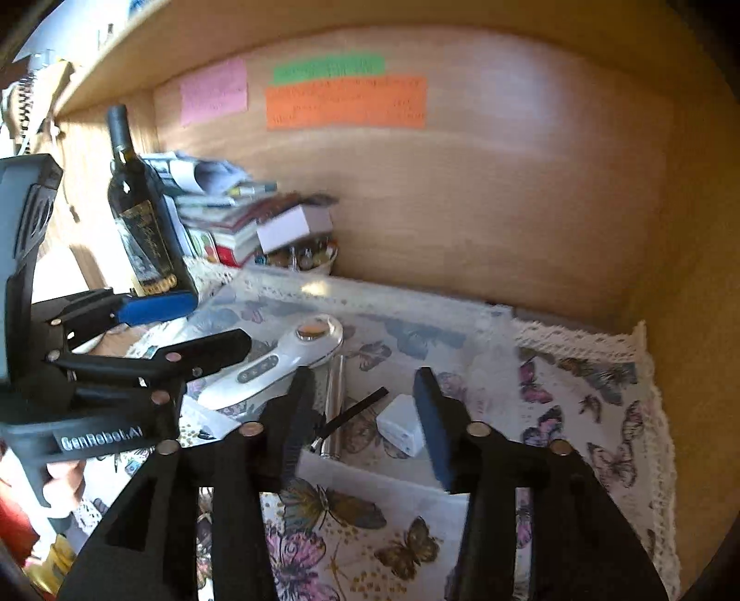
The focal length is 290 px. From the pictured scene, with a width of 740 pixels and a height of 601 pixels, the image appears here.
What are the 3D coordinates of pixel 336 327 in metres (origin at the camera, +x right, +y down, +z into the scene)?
(-0.025, 0.019, 0.260)

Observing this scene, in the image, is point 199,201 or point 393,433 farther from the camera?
point 199,201

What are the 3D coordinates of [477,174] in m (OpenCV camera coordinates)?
(0.127, -0.149, 0.277)

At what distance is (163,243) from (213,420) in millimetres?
214

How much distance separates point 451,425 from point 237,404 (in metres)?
0.21

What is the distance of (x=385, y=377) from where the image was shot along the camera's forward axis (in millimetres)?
258

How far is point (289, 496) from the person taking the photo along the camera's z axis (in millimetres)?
167

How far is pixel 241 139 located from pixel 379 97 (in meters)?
0.21

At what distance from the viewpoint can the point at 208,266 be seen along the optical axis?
32.5 centimetres

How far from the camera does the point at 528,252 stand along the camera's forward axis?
0.31 metres

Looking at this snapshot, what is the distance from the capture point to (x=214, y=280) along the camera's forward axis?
1.132ft

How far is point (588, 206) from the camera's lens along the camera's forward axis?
9.51 inches

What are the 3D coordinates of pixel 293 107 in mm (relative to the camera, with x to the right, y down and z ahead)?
(-88, -250, 287)

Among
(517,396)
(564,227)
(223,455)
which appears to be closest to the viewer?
(223,455)

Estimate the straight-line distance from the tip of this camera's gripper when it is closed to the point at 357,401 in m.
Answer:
0.12

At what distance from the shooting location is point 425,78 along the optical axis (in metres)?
0.23

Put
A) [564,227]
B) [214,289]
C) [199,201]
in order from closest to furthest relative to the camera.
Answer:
[564,227] → [199,201] → [214,289]

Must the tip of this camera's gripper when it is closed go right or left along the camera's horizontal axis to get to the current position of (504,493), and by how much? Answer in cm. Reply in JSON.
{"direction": "right", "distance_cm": 3.2}

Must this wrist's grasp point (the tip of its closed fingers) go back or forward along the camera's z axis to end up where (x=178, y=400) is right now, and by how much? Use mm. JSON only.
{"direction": "back", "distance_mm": 44}

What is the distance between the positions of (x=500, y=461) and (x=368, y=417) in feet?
0.57

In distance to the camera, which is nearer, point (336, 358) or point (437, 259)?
point (336, 358)

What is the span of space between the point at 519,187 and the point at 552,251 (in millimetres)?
93

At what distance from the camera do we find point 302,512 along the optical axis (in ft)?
0.52

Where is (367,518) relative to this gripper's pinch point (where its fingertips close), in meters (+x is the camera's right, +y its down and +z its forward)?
(0.002, 0.109, 0.027)

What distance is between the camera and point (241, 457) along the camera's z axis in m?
0.06

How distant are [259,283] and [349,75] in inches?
10.64

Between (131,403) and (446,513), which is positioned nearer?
(131,403)
